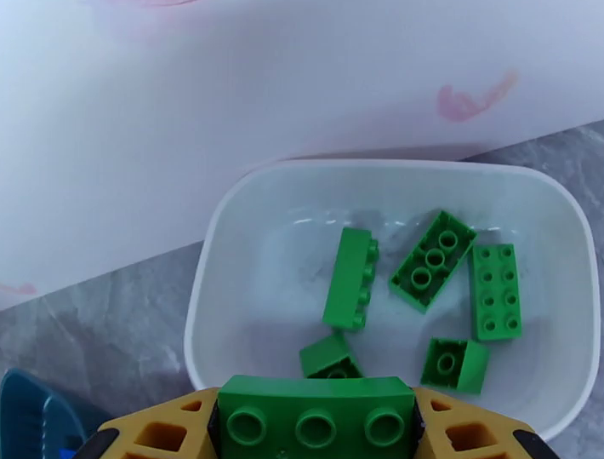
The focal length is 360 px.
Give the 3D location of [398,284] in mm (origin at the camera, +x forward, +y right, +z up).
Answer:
(229, 63, -36)

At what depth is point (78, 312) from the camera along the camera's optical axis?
0.31 m

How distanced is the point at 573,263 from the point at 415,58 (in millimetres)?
154

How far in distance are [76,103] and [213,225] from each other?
117mm

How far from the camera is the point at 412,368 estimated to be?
217mm

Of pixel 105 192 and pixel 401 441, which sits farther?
pixel 105 192

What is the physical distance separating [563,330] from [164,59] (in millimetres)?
272

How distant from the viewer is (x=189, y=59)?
15.5 cm

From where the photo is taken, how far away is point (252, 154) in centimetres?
22.5

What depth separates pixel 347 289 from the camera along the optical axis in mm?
219

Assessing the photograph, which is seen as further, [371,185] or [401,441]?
[371,185]

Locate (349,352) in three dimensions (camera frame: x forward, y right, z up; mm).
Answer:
(206, 28, -74)

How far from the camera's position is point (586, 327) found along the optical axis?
145 millimetres

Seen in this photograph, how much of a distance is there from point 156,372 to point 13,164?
0.646 feet

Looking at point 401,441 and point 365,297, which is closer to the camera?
point 401,441

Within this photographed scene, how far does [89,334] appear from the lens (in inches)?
11.56

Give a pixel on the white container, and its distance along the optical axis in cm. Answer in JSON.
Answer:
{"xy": [390, 165], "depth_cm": 21.1}

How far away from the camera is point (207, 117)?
19.2cm

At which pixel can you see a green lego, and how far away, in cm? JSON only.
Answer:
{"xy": [316, 427], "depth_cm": 6.7}
